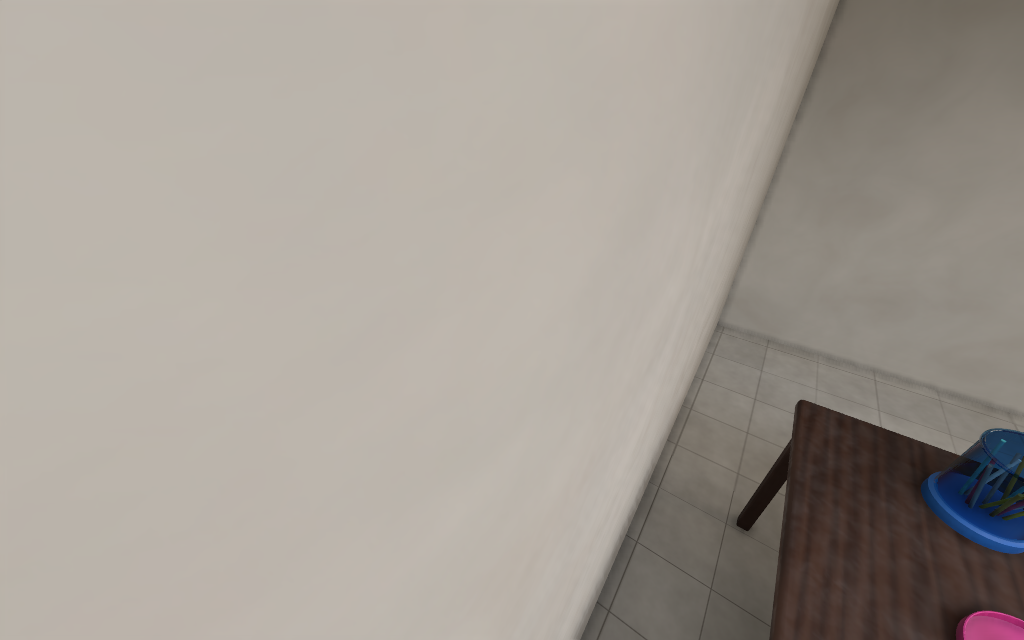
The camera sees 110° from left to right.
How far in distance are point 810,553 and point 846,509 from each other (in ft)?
0.63

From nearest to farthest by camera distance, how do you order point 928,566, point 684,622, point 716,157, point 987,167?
point 716,157 < point 928,566 < point 684,622 < point 987,167

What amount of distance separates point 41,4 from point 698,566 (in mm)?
1966

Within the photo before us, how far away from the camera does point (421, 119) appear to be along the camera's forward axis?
7.2cm

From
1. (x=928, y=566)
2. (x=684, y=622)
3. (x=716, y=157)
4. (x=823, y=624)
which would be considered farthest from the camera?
(x=684, y=622)

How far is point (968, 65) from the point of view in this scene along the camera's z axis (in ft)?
5.25

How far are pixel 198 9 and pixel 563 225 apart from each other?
0.11 m

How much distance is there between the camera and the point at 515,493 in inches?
7.62

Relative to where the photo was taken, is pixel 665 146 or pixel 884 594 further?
pixel 884 594

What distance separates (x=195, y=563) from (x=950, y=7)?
282.8cm

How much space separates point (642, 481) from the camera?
1273 millimetres

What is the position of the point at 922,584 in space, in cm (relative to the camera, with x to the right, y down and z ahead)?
(91.6, 59.0, 80.3)

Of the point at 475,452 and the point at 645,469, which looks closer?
the point at 475,452

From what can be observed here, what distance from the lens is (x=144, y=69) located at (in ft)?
0.13

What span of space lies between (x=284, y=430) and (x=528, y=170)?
0.297 feet

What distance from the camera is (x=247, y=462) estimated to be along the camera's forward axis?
0.216 ft

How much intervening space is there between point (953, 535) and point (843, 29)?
2202mm

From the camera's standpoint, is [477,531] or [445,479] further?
[477,531]

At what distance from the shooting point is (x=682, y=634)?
1311 mm

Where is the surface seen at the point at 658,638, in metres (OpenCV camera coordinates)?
(0.531, 1.154, 1.304)

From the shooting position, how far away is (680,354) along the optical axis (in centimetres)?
81.0

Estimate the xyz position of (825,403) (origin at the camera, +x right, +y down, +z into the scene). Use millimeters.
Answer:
(1885, 502, 2164)

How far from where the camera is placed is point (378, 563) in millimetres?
110
